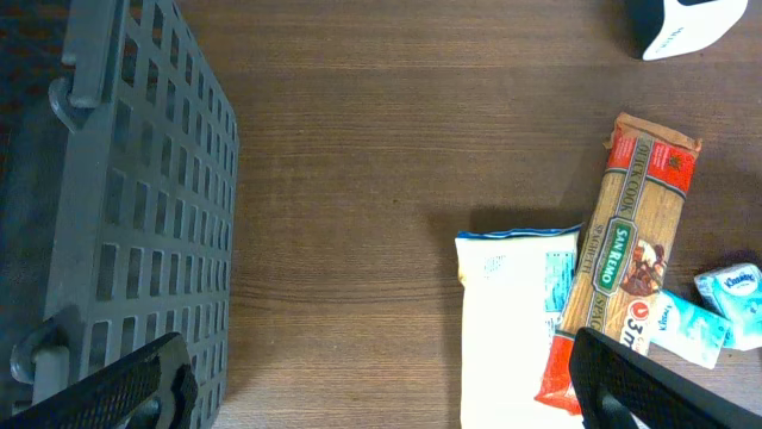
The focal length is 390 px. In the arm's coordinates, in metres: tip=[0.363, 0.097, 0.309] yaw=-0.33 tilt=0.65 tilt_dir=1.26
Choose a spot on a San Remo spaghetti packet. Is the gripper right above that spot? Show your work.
San Remo spaghetti packet: at (625, 254)
Where the gripper would land: (387, 305)
Error right in the picture ~ 0.232 m
Error up in the picture ~ 0.051 m
Picture right, in the arm's axes = (cos(yaw), sin(yaw)) = (cos(-0.33), sin(-0.33)) = (0.946, -0.324)
Picture up, in the arm's axes = (-sin(yaw), cos(yaw)) = (0.324, 0.946)
Move = error right * picture right + error up * picture up = 0.232 * (0.946, -0.324) + 0.051 * (0.324, 0.946) = (0.236, -0.027) m
New position = tip + move = (0.363, 0.097) + (0.236, -0.027) = (0.599, 0.070) m
Distance to move = sqrt(0.236**2 + (-0.027)**2) = 0.238 m
Lined up (within 0.02 m)? 0.238 >= 0.02, so no
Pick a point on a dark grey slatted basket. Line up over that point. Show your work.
Dark grey slatted basket: at (138, 275)
Where the gripper would land: (387, 305)
Error right in the picture ~ -0.131 m
Error up in the picture ~ 0.022 m
Picture right, in the arm's axes = (cos(yaw), sin(yaw)) = (cos(-0.33), sin(-0.33)) = (0.946, -0.324)
Picture up, in the arm's axes = (-sin(yaw), cos(yaw)) = (0.324, 0.946)
Move = error right * picture right + error up * picture up = -0.131 * (0.946, -0.324) + 0.022 * (0.324, 0.946) = (-0.117, 0.063) m
New position = tip + move = (0.363, 0.097) + (-0.117, 0.063) = (0.246, 0.160) m
Distance to move = sqrt((-0.117)**2 + 0.063**2) = 0.133 m
Lined up to begin with (within 0.02 m)? 0.133 >= 0.02, so no
